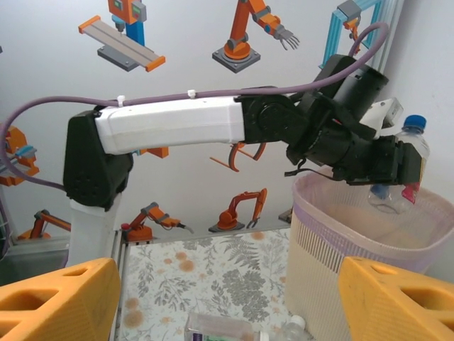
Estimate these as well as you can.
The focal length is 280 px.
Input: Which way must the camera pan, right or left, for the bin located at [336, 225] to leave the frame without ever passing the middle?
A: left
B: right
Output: A
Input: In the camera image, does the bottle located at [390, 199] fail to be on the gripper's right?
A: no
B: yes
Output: A
